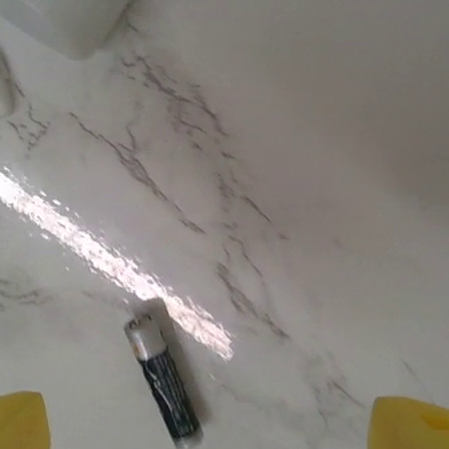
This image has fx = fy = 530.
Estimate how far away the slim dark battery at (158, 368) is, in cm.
16.0
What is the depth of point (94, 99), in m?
0.14
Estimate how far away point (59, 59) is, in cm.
13.4
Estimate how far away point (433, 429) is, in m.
0.07
